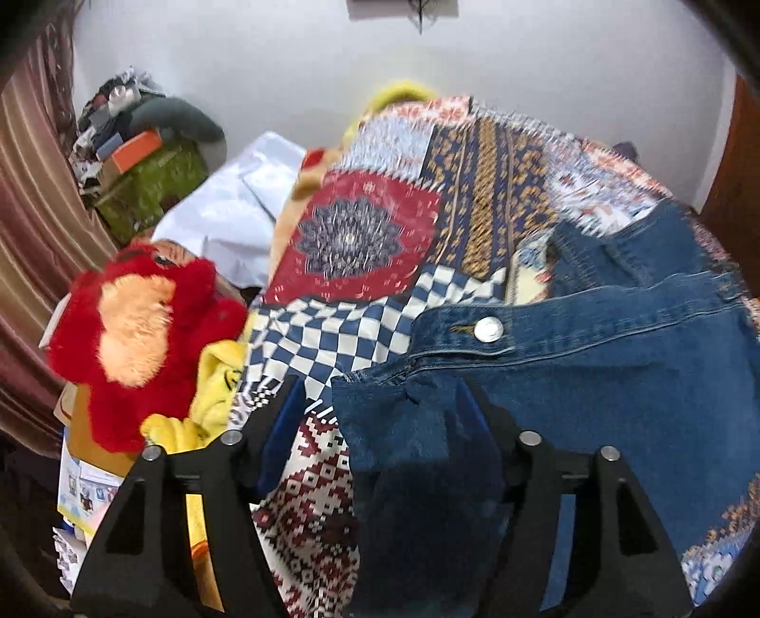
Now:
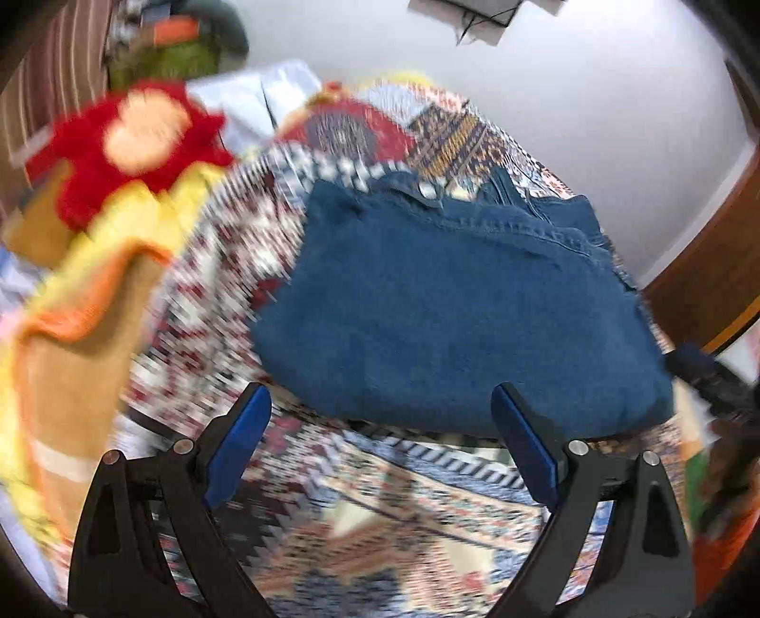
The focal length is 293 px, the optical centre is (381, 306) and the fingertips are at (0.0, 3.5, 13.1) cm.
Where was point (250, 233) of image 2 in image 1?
[294, 482]
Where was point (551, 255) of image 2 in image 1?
[662, 354]
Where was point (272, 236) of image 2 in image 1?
[316, 472]
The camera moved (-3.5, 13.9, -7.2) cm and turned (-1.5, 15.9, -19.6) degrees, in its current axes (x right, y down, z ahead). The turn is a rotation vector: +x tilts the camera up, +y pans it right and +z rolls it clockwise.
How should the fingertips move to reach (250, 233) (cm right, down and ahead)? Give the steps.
Same point in image 1: (294, 482)
Lens distortion: too large to triangulate
Estimated depth ≈ 21.4 cm
Right of the camera ≈ -10.6 cm
Down from the camera ≈ -5.8 cm
Offset = (right, down, depth) - fingertips = (-10.6, -5.8, 21.4) - (0.0, 3.5, 13.1) = (-10.6, -9.3, 8.3) cm
Would the fingertips close on that exact spot? no
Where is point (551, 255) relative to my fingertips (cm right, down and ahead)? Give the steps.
Same point in image 1: (662, 354)
Lens distortion: too large to triangulate
Estimated depth ≈ 26.2 cm
Right of the camera ≈ 17.5 cm
Down from the camera ≈ -5.3 cm
Offset = (right, down, depth) - fingertips = (17.5, -5.3, 26.2) - (0.0, 3.5, 13.1) = (17.5, -8.8, 13.1) cm
Would the fingertips close on that exact spot? no
